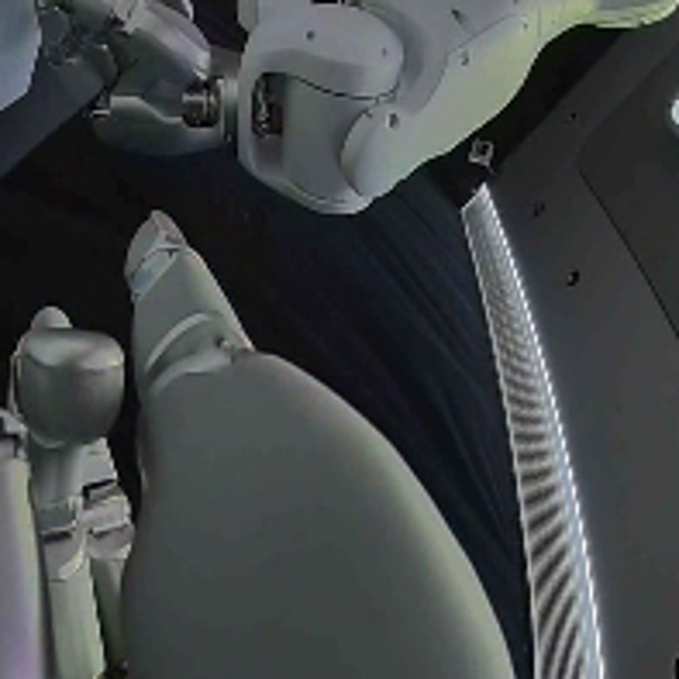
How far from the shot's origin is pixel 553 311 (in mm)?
2158

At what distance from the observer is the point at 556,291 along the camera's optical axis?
87.07 inches

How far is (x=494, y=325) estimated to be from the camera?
95.35 inches

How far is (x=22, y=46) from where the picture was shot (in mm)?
266

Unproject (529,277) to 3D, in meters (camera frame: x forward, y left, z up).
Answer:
(2.422, -0.995, 0.264)

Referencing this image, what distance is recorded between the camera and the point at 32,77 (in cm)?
32.0

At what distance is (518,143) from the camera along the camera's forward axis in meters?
3.251

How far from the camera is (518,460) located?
5.949ft

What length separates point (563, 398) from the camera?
183.3 cm

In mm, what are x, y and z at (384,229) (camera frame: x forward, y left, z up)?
(1866, -183, 344)

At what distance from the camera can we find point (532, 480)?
1704 mm

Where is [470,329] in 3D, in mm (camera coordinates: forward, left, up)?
(2130, -592, 43)
